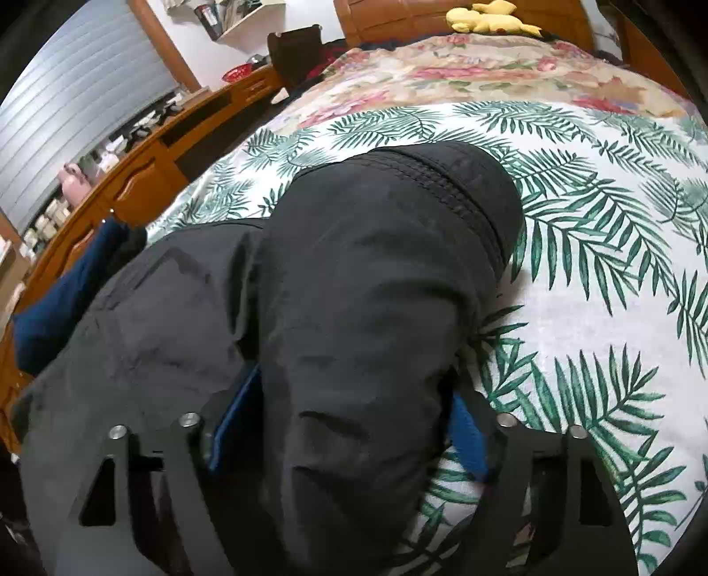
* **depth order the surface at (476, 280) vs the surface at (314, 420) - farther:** surface at (476, 280)
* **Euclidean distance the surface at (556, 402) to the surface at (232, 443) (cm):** 13
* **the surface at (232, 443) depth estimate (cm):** 7
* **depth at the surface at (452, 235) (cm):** 9
